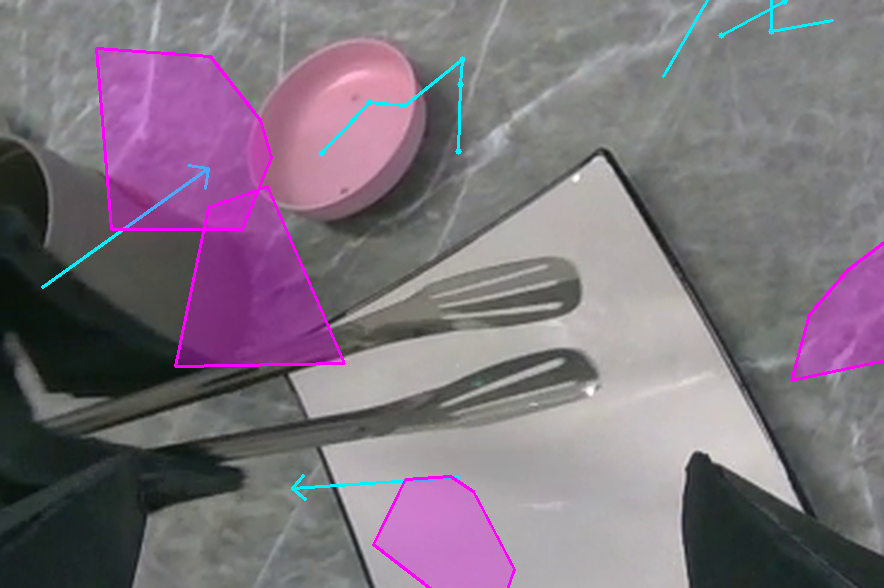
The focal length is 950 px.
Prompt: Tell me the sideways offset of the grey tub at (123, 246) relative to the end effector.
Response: Left by 16.0cm.

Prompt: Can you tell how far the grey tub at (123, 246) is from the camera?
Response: 48.4cm.

